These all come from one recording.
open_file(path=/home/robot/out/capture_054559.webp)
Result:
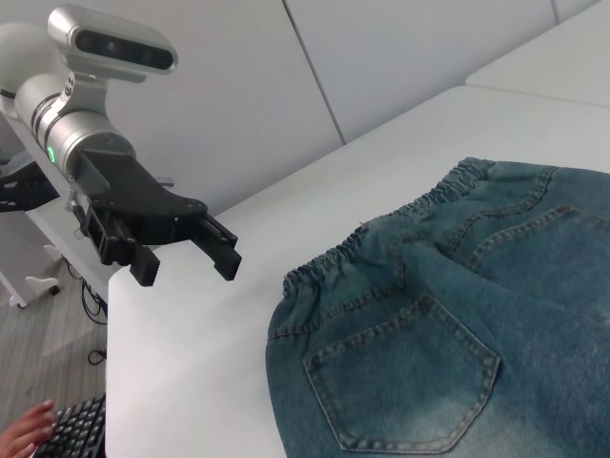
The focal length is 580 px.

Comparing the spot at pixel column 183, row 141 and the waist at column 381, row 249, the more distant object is the spot at pixel column 183, row 141.
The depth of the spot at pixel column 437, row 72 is 91 centimeters.
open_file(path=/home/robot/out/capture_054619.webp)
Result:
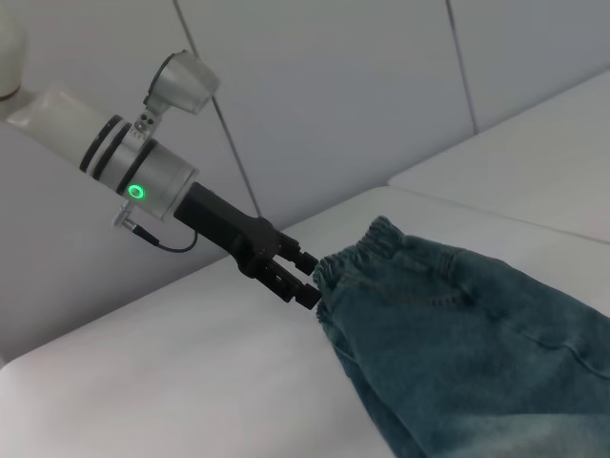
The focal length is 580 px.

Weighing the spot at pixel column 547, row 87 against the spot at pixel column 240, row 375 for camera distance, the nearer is the spot at pixel column 240, row 375.
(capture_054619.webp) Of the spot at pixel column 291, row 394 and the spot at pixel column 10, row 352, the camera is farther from the spot at pixel column 10, row 352.
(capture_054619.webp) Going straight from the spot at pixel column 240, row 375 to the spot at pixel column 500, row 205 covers 37 centimeters.
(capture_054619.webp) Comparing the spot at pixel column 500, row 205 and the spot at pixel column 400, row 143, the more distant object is the spot at pixel column 400, row 143.
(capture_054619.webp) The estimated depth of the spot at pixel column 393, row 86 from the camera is 90 centimeters.
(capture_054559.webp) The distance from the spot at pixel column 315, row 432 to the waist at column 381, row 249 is 20 centimeters.
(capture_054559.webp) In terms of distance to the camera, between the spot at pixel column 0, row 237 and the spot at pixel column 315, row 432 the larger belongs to the spot at pixel column 0, row 237.
